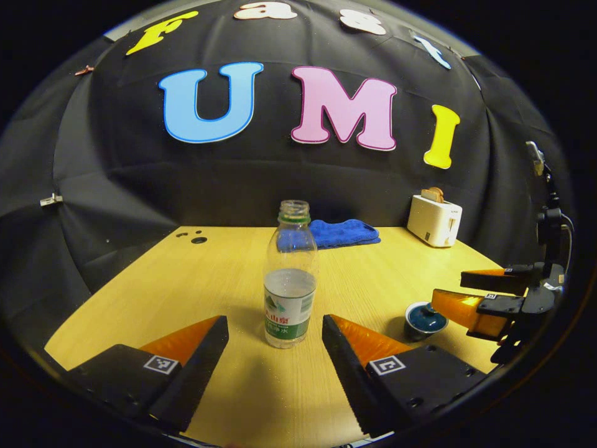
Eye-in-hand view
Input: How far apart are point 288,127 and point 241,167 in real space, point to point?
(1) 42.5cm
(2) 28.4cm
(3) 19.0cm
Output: (3)
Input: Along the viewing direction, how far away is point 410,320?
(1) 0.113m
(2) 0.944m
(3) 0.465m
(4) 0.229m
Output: (4)
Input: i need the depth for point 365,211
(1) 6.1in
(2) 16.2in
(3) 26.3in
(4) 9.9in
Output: (3)
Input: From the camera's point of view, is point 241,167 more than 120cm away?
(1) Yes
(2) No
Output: (2)
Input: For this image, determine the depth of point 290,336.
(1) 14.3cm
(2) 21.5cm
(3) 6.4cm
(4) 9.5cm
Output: (2)
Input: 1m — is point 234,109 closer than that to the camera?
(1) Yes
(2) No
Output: (1)
